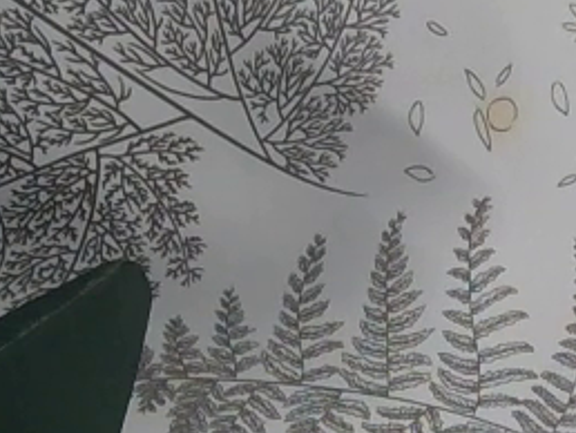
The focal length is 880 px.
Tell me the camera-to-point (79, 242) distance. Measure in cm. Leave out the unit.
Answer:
17.0
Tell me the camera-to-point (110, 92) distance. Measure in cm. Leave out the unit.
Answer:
16.1
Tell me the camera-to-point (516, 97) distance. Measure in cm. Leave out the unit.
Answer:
18.0
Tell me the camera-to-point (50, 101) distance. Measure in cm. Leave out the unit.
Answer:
15.9
